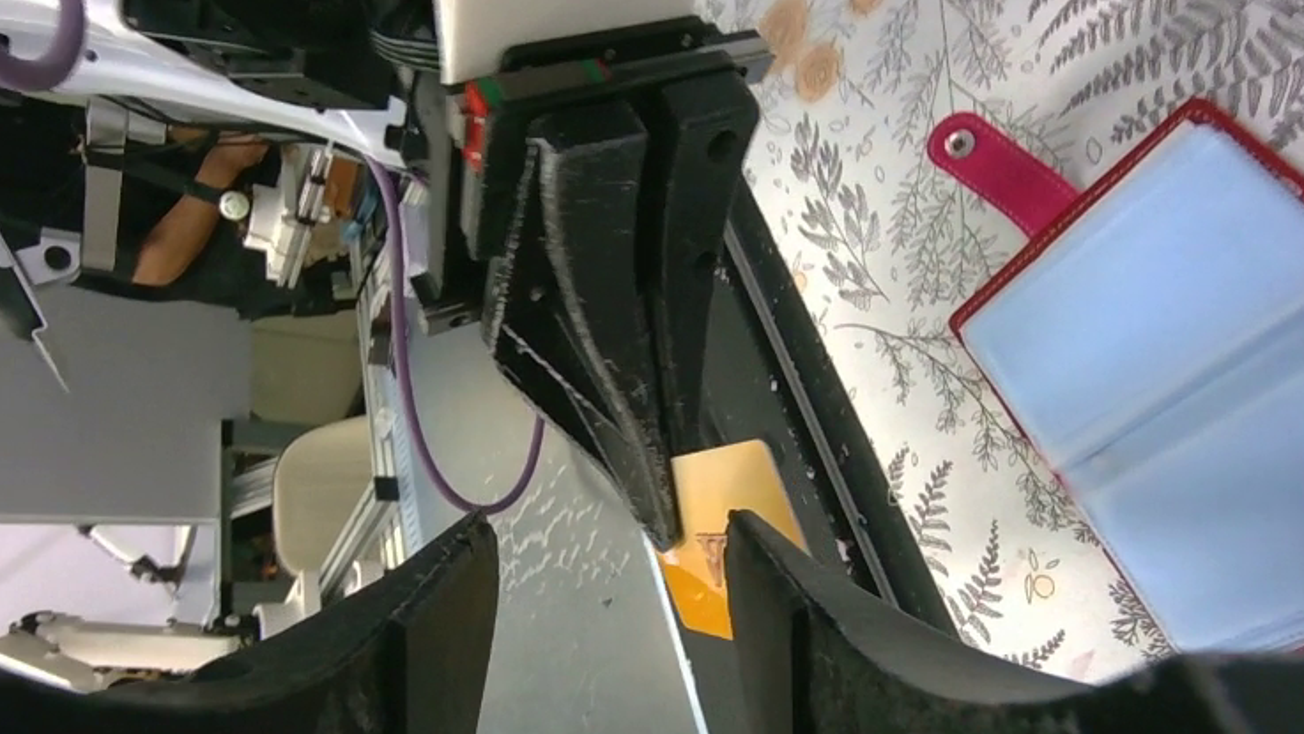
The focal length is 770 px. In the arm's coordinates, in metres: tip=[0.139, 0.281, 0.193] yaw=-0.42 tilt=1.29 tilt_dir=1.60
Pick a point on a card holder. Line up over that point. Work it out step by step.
Card holder: pixel (1158, 335)
Going straight down, the gripper lands at: (1091, 530)
Error right in the image ≈ 0.029 m
Error up in the image ≈ 0.059 m
Image right, in the arm's axes = (cos(yaw), sin(yaw)) = (cos(-0.42), sin(-0.42)) = (0.913, -0.408)
Image up, in the arm's axes = (-sin(yaw), cos(yaw)) = (0.408, 0.913)
Move = error right × image right + error up × image up = 0.029 × (0.913, -0.408) + 0.059 × (0.408, 0.913) = (0.051, 0.042) m
Target = tip + move = (0.139, 0.281) + (0.051, 0.042) = (0.190, 0.323) m
Distance to move = √(0.051² + 0.042²) = 0.066 m
Lined up before moving (within 0.02 m)? 0.066 ≥ 0.02, so no
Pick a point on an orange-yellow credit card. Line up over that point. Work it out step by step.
Orange-yellow credit card: pixel (726, 476)
Going straight down, the gripper lands at: (1091, 530)
Error right in the image ≈ -0.017 m
Error up in the image ≈ 0.012 m
Image right, in the arm's axes = (cos(yaw), sin(yaw)) = (cos(-0.42), sin(-0.42)) = (0.913, -0.408)
Image up, in the arm's axes = (-sin(yaw), cos(yaw)) = (0.408, 0.913)
Move = error right × image right + error up × image up = -0.017 × (0.913, -0.408) + 0.012 × (0.408, 0.913) = (-0.011, 0.018) m
Target = tip + move = (0.139, 0.281) + (-0.011, 0.018) = (0.128, 0.299) m
Distance to move = √((-0.011)² + 0.018²) = 0.021 m
Lined up before moving (within 0.02 m)? 0.021 ≥ 0.02, so no
